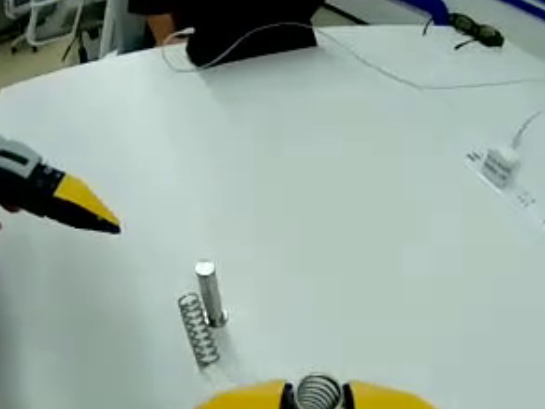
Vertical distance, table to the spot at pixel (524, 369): 0.0 cm
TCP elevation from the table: 10.8 cm
